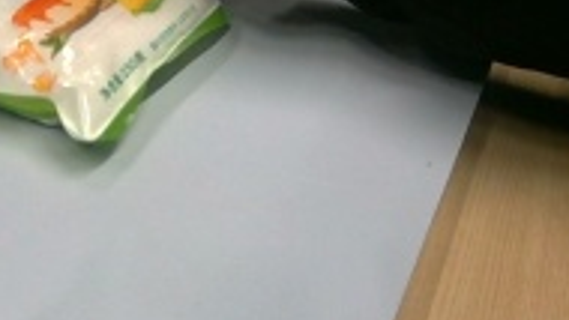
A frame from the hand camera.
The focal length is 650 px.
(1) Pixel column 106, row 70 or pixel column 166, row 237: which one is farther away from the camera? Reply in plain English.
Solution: Of pixel column 106, row 70 and pixel column 166, row 237, the one with the larger depth is pixel column 106, row 70.
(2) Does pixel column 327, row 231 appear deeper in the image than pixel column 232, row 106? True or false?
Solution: false
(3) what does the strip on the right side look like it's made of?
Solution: Light wood or wood-grain laminate
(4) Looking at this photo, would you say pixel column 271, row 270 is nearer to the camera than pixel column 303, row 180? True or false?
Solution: true
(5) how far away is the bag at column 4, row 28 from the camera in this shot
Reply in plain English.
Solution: Looking through the camera, the bag at column 4, row 28 is about 28.7 centimeters away.
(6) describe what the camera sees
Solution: A white and green food packet with orange pictures on it lies at the top left of a plain grey surface, with a light wood-look strip on the right and something black at the top right.
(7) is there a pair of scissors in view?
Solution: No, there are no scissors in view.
